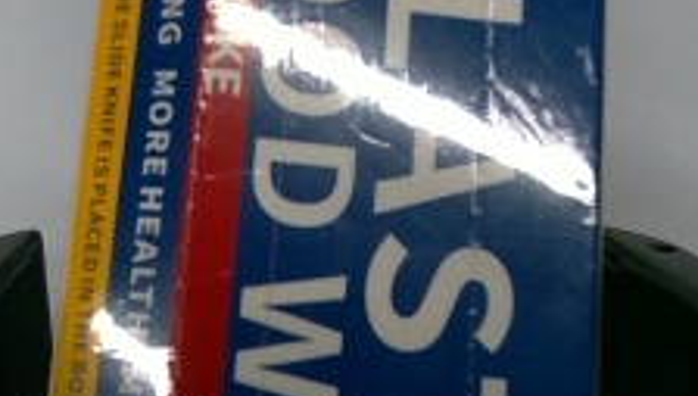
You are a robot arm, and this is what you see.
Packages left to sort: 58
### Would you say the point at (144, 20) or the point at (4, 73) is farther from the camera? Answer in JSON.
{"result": "point at (4, 73)"}

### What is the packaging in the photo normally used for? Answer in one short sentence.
It is used to hold and protect a product until it is needed.

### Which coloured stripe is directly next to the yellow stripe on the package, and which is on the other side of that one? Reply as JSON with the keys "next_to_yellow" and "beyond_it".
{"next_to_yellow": "blue", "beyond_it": "red"}

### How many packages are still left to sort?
58 packages

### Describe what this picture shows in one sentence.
A close-up of a shiny, mostly blue package with red and yellow stripes and large sideways lettering, with dark gripper parts at both sides and a pale surface behind it.

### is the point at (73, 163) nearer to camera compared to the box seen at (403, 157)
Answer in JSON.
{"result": false}

